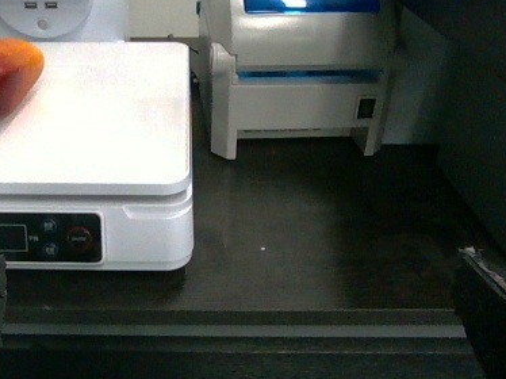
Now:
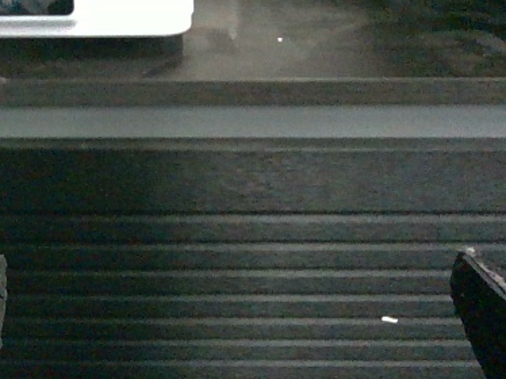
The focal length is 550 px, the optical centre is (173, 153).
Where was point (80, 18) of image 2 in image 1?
[106, 262]
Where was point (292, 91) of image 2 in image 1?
[270, 315]
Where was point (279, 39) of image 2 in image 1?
[262, 250]
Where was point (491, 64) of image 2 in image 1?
[426, 289]
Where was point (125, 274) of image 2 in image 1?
out of view
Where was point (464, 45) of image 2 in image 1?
[410, 255]
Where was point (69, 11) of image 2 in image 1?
[98, 259]
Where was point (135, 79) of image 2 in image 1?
[149, 305]
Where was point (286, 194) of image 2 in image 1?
[266, 378]
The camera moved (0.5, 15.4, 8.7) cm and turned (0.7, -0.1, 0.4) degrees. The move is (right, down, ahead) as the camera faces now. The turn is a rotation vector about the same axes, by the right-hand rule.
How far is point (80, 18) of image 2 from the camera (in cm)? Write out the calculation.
Match in image 1: (106, 262)
Lens distortion: small
With the camera's turn undone = (106, 262) rotated by (-0.7, 0.1, -0.4) degrees = (108, 269)
Shift in y = 269 - 18 = 251 px
Pixels from centre = 269 - 153 = 116 px
Depth = (focal length * move down - pixels from centre * move ahead) / shift = (550 * 15.4 - 116 * 8.7) / 251 = (8470 - 1009.2) / 251 = 7460.8 / 251 = 29.7 cm
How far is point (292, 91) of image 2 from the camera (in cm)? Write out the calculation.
Match in image 1: (270, 315)
Lens distortion: small
With the camera's turn undone = (270, 315) rotated by (-0.7, 0.1, -0.4) degrees = (273, 322)
Shift in y = 322 - 91 = 231 px
Pixels from centre = 322 - 153 = 169 px
Depth = (focal length * move down - pixels from centre * move ahead) / shift = (550 * 15.4 - 169 * 8.7) / 231 = (8470 - 1470.3) / 231 = 6999.7 / 231 = 30.3 cm
